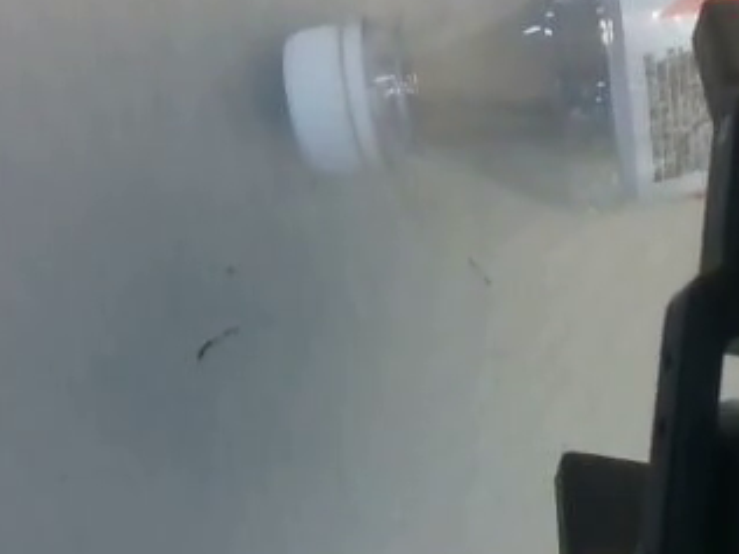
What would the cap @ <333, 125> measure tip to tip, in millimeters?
32 millimeters
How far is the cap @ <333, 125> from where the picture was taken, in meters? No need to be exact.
0.32 meters
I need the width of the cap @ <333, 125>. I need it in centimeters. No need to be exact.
2 centimeters
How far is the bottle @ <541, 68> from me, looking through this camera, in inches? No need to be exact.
12 inches
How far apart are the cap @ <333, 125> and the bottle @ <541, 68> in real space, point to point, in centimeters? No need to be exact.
5 centimeters
